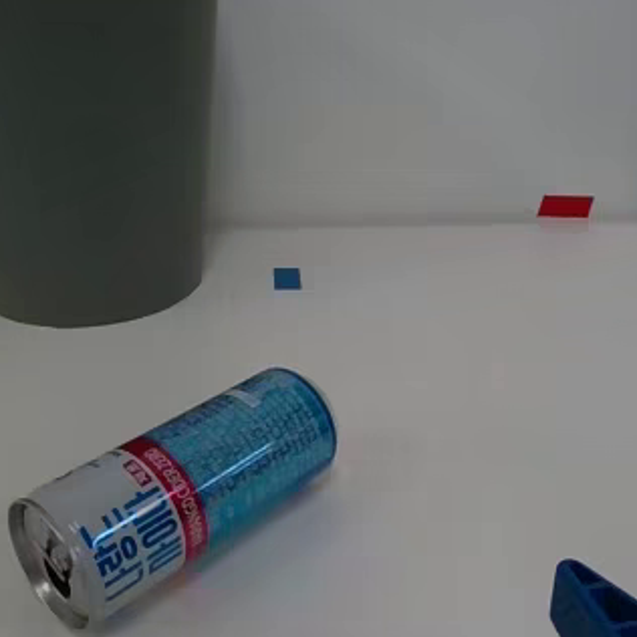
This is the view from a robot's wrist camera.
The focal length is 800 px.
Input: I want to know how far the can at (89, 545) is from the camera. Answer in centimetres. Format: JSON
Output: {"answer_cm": 26.6}
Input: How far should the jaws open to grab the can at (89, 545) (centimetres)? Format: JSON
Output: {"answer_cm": 5.0}
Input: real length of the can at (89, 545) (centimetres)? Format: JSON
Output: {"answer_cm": 14.0}
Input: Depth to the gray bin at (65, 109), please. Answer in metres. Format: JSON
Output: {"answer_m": 0.426}
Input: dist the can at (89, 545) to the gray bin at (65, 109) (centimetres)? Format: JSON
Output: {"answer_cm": 25.9}
